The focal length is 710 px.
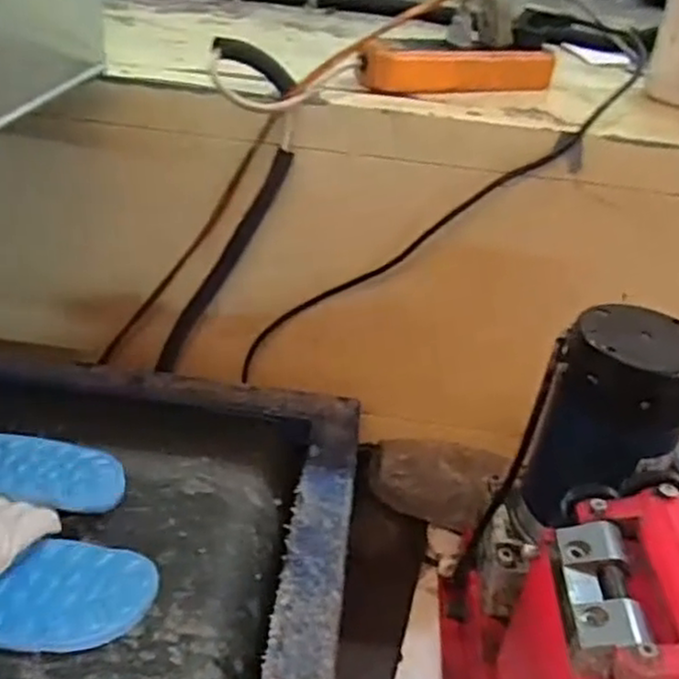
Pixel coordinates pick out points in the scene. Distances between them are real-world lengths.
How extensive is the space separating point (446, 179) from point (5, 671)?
46.1cm

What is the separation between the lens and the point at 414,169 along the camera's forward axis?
569mm

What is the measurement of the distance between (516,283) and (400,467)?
199 mm

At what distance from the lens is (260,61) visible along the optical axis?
541 millimetres

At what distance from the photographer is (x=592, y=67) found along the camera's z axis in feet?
2.571

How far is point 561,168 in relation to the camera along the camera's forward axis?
55.9 cm

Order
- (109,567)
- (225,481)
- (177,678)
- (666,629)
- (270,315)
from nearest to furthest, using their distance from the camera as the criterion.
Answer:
(666,629) < (177,678) < (109,567) < (225,481) < (270,315)

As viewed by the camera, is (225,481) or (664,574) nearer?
(664,574)

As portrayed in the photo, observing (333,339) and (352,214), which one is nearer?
(352,214)

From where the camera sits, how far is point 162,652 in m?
0.453

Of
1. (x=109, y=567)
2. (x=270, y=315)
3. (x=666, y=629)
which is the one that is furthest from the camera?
(x=270, y=315)

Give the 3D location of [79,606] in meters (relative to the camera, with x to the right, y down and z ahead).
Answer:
(-0.171, 0.176, 0.466)

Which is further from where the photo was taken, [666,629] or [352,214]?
[352,214]

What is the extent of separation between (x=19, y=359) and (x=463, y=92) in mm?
491

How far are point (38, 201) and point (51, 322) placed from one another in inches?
4.57

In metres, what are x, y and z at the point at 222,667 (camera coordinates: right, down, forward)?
(-0.076, 0.212, 0.459)

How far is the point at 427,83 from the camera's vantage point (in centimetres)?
61.3

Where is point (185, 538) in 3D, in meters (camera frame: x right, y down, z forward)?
(-0.115, 0.149, 0.531)

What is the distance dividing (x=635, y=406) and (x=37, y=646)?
40.5cm

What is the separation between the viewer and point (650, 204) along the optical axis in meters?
0.569

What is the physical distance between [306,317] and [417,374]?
12.0 cm

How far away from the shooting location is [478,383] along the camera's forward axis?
66.8 centimetres

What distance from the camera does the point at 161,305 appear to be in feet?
2.158
